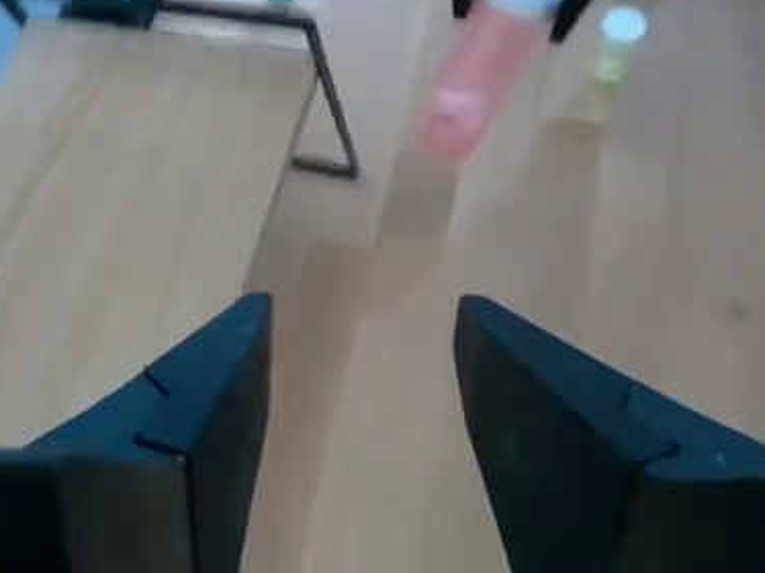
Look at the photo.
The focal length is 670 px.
Aiming the tool tip at the pink bottle at (508,25) without moving forward requires 0.052 m to the right and 0.040 m up.
Depth-wise, along the approach, the pink bottle at (508,25) lies in front of the fingers by 0.117 m.
